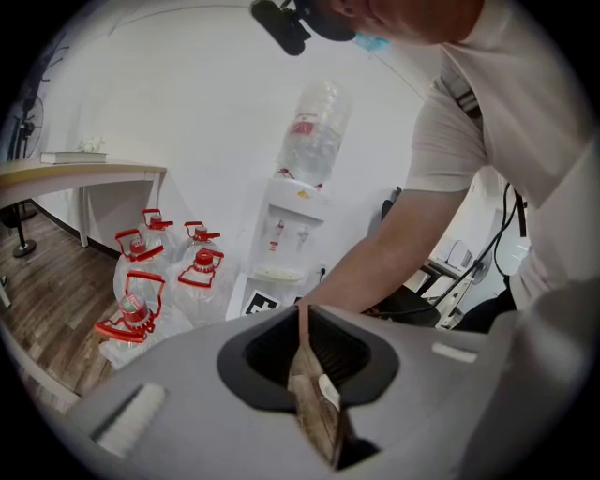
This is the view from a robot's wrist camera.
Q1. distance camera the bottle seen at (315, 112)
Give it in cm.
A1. 47.5

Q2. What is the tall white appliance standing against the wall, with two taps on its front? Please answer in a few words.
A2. A water dispenser

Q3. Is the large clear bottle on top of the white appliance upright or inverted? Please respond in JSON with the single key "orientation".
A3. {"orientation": "inverted"}

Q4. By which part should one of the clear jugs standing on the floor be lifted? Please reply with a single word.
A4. Handle

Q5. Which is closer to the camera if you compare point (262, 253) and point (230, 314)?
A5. point (230, 314)

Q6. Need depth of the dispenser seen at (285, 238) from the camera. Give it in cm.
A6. 62.0

